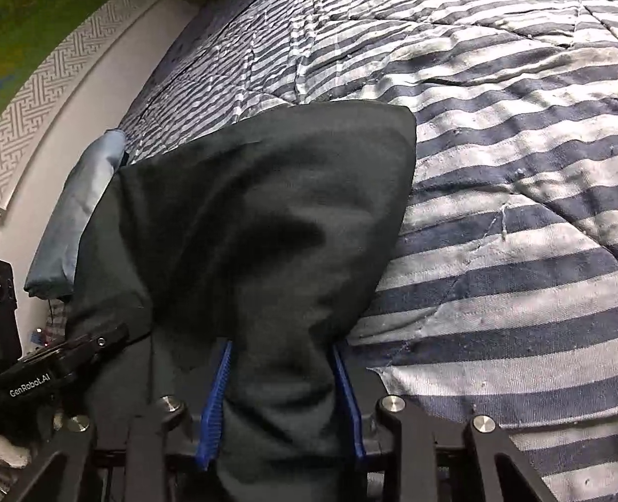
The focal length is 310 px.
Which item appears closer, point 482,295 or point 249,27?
point 482,295

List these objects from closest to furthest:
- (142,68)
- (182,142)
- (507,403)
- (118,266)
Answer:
1. (507,403)
2. (118,266)
3. (182,142)
4. (142,68)

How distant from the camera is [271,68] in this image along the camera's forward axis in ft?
0.844

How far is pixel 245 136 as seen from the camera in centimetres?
13.6

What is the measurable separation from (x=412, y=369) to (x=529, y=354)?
0.143 ft

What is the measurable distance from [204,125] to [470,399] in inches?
12.80

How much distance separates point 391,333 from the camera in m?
0.112

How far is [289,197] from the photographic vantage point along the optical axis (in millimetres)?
113

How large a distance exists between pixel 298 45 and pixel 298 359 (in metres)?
0.275

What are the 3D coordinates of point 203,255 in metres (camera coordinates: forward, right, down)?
(0.136, -0.048, 0.002)

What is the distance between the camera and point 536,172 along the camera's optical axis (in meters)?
0.096

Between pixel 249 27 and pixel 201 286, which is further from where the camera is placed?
pixel 249 27

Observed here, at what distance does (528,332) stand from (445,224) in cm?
5.4

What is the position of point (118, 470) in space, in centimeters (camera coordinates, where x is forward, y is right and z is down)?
(5.5, -4.9, 5.9)

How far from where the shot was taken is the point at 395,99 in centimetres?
15.2

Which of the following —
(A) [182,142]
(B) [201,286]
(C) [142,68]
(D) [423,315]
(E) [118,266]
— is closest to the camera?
(D) [423,315]

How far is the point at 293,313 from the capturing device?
103 millimetres

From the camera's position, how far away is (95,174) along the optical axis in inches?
13.84

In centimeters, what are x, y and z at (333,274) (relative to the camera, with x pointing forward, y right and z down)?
(10.4, 0.8, 0.8)

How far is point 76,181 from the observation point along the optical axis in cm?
38.9

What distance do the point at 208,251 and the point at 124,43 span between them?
1.205 metres

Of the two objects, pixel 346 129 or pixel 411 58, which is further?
pixel 411 58

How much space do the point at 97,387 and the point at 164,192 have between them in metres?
0.122
